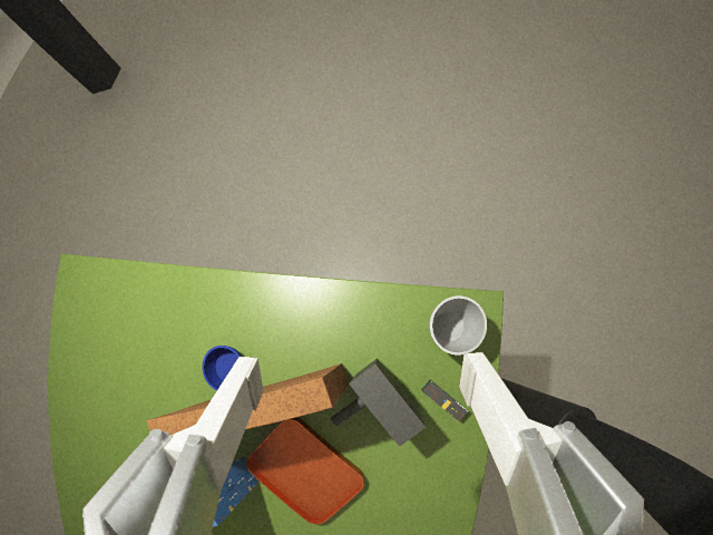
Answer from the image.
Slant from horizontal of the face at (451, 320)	0°
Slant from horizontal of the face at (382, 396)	0°
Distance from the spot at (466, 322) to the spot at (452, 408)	13.2 centimeters
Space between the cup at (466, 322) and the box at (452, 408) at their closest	5.5 centimeters
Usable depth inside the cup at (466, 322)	7.2 centimeters
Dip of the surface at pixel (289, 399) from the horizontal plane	0°
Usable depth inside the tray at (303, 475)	1.8 centimeters
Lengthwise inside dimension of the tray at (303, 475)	16.1 centimeters
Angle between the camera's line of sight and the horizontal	78°
